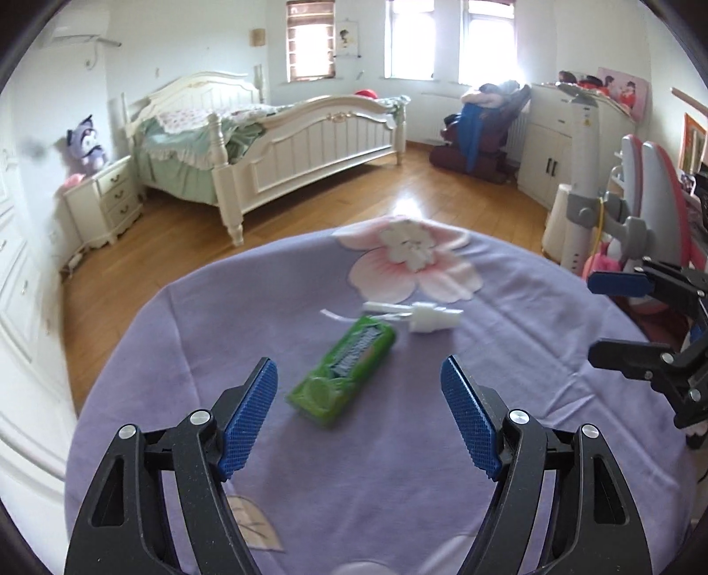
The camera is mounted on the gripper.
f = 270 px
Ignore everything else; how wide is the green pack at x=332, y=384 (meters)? 0.029
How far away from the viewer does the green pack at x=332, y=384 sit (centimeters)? 15.4
